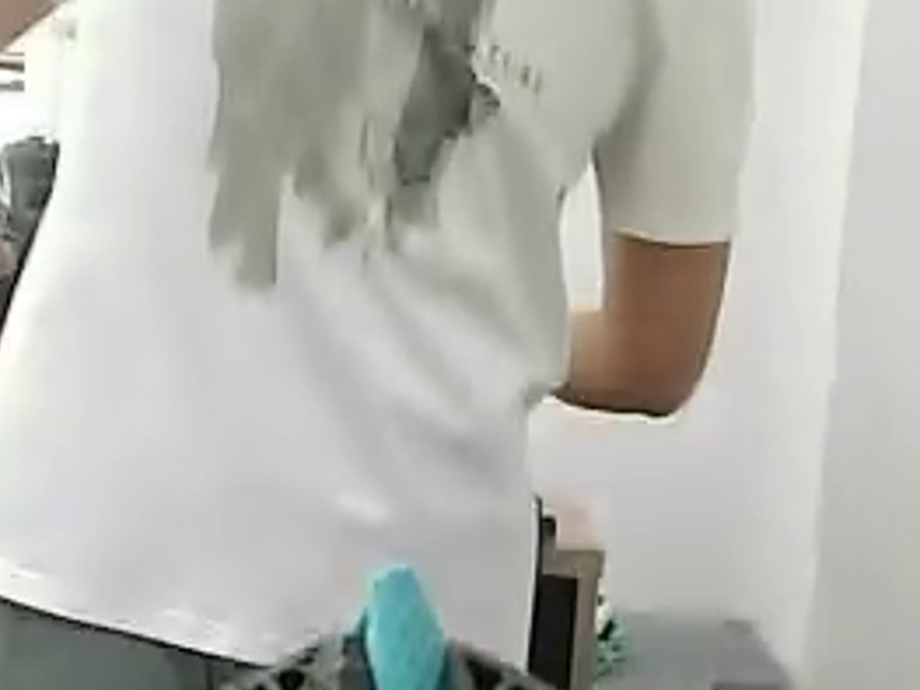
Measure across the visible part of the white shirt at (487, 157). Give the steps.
Real span ≈ 39.0 cm
Edges: (59, 137), (737, 170)
Apparent span = √((737 − 59)² + (170 − 137)²) = 679 px
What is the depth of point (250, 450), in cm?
82.5
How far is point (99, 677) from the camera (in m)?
0.837
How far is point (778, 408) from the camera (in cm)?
191.6
